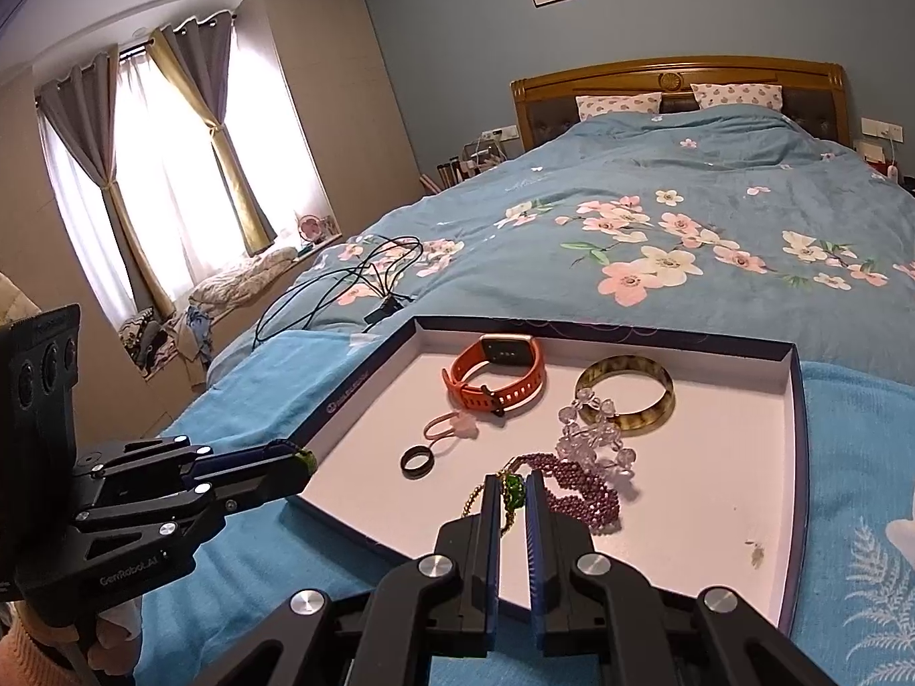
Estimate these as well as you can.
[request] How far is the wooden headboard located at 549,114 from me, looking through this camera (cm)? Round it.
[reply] 189 cm.
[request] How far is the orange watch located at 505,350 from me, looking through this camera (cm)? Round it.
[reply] 30 cm.
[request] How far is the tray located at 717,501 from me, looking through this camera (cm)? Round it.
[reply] 18 cm.
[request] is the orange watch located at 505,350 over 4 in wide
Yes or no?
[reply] No.
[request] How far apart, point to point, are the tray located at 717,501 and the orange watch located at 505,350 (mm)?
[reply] 177 mm.
